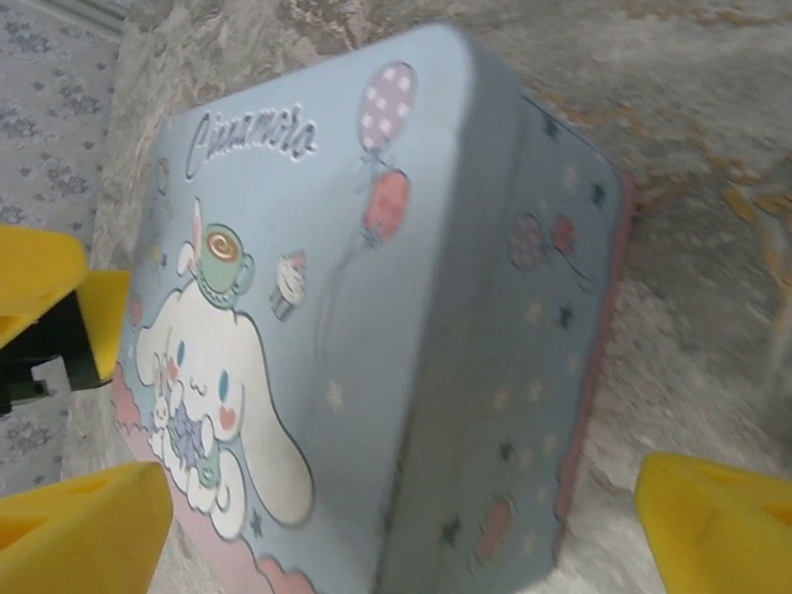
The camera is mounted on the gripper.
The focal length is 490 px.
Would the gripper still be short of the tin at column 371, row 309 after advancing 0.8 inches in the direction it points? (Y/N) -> N
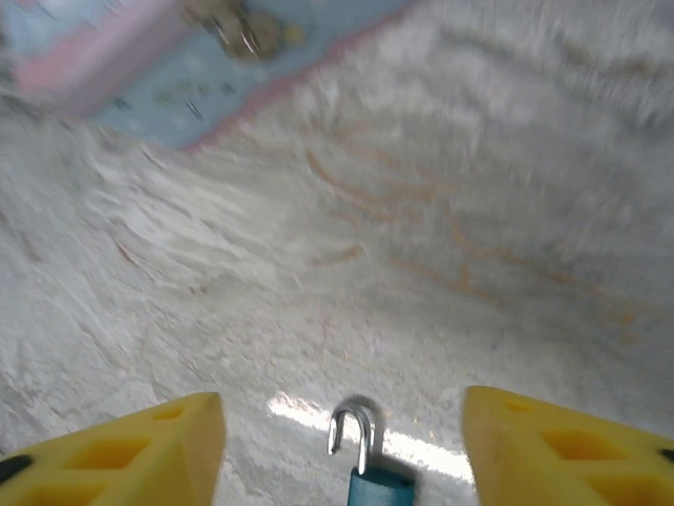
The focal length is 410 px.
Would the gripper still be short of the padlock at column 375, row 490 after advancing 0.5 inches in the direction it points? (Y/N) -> Y
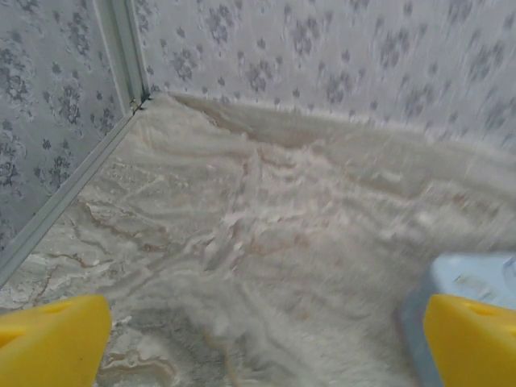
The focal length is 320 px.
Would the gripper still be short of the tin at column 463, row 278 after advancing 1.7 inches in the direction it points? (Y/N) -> Y
